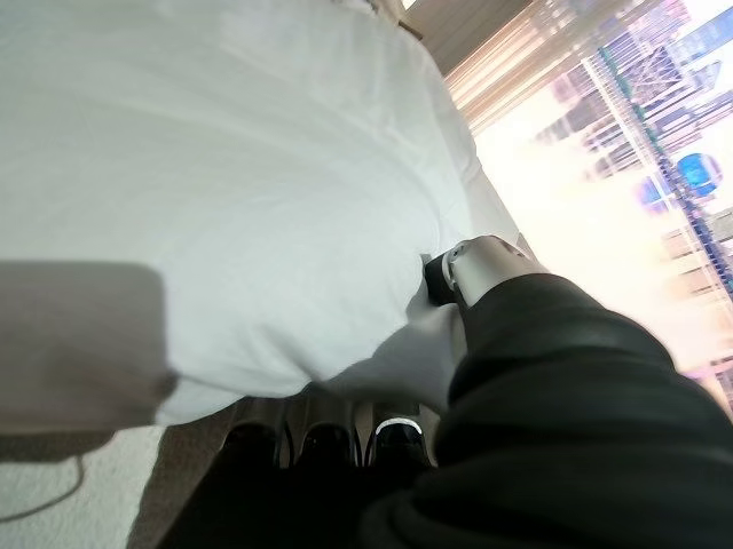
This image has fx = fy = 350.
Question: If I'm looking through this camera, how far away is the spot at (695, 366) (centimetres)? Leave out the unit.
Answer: 291.1

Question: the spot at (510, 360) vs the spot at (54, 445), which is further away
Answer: spot at (54, 445)

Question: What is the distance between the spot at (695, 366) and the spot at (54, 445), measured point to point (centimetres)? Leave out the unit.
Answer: 394.9

